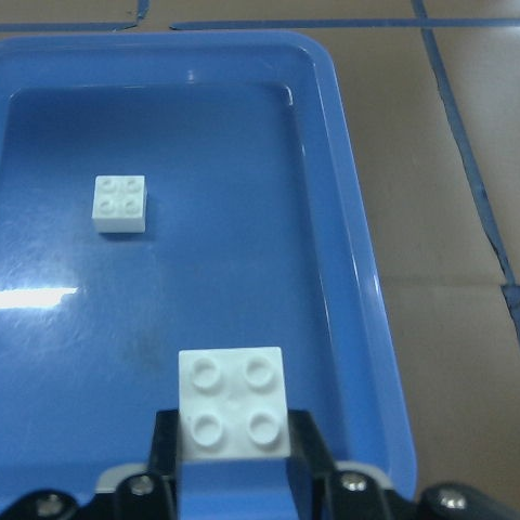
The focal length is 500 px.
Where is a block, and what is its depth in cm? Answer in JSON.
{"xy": [233, 408], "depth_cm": 14.7}
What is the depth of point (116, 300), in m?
0.314
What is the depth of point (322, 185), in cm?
33.6
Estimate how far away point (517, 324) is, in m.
0.310
